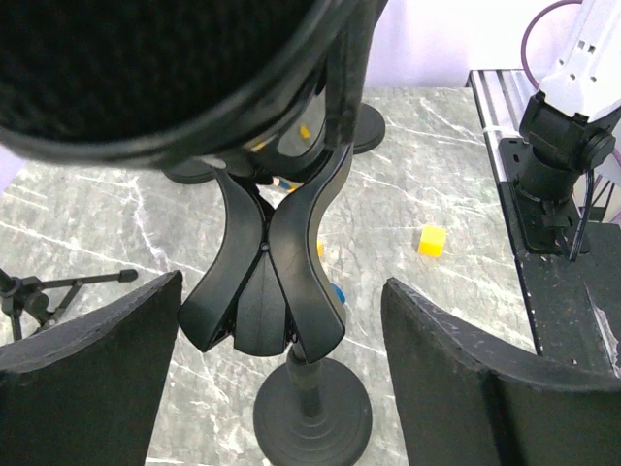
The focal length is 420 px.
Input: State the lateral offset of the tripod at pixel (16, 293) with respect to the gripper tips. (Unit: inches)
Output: left 10.5in
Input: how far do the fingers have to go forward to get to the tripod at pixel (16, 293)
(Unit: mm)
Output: 126mm
